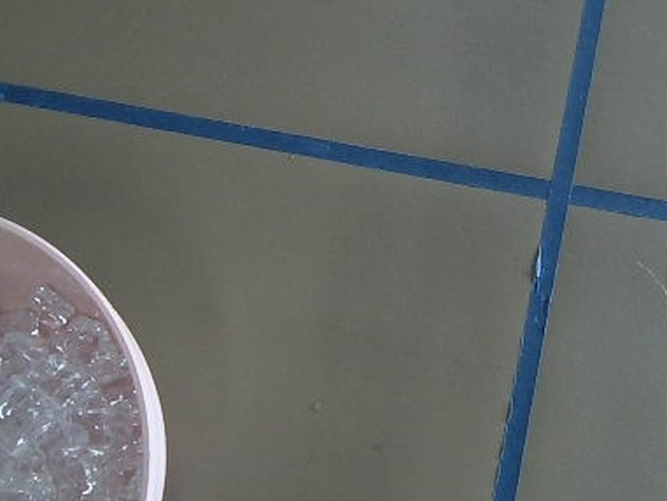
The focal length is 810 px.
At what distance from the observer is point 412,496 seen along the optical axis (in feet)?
1.22

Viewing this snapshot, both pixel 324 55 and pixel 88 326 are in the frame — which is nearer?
pixel 88 326

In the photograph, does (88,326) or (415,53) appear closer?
(88,326)

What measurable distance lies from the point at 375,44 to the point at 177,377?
19.4 cm

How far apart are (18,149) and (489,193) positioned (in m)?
0.24

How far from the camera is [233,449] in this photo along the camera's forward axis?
1.264ft

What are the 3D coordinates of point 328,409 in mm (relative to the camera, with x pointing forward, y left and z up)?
(384, 3, -76)

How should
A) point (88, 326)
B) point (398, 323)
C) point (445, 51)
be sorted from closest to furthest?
point (88, 326) → point (398, 323) → point (445, 51)

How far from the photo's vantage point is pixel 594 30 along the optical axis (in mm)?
409

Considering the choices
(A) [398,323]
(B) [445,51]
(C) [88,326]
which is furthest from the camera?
(B) [445,51]

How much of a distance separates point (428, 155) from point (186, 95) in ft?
0.42

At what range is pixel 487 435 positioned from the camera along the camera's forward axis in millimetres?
372

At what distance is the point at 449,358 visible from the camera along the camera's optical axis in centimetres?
38.2

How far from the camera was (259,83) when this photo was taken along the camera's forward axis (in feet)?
1.39

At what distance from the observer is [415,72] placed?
416 mm

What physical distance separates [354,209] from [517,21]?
128mm

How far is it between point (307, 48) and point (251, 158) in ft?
0.21

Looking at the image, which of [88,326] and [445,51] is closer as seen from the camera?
[88,326]

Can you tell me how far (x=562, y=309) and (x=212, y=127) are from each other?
0.647 ft

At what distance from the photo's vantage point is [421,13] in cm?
42.3

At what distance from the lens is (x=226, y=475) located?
0.38 m

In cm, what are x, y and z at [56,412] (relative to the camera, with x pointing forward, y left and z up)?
(35.6, 11.8, -7.0)

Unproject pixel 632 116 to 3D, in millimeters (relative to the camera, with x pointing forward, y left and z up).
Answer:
(397, -149, 67)
